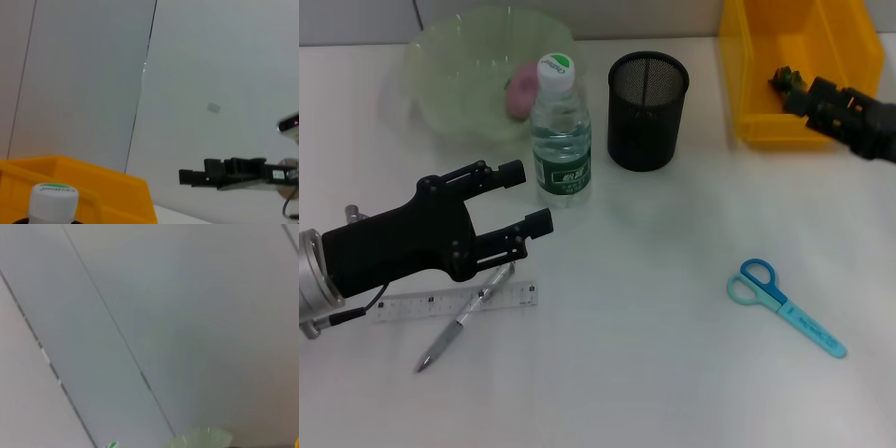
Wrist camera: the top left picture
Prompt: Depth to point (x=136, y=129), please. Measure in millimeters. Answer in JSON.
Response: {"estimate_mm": 918}

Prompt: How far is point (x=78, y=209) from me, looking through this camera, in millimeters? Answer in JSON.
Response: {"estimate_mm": 476}

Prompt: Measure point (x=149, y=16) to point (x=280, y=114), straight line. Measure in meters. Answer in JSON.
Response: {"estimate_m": 0.397}

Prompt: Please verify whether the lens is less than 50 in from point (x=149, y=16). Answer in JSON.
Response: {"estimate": true}

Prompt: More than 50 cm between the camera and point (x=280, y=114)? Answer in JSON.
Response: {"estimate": true}

